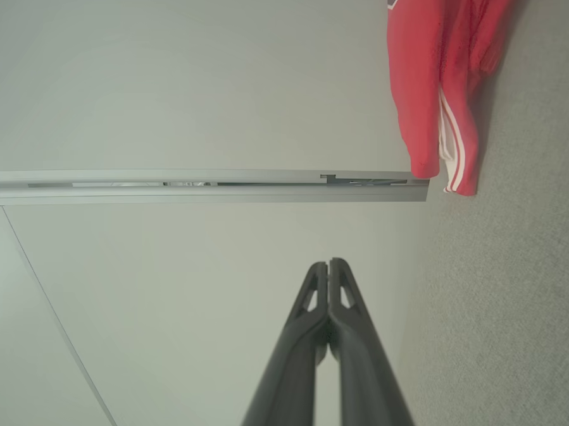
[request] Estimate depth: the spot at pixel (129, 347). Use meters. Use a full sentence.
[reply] The spot at pixel (129, 347) is at a depth of 0.928 m.
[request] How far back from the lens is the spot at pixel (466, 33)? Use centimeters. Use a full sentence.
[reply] In camera coordinates, the spot at pixel (466, 33) has a depth of 22.2 cm.
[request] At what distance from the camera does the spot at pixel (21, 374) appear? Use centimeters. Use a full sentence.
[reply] The camera sees the spot at pixel (21, 374) at a depth of 99.7 cm.
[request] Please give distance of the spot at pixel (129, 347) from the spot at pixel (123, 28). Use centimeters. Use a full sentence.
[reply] The straight-line distance between the spot at pixel (129, 347) and the spot at pixel (123, 28) is 79.9 cm.
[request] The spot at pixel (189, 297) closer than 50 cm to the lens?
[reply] No.
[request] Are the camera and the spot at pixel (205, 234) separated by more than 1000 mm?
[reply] No.
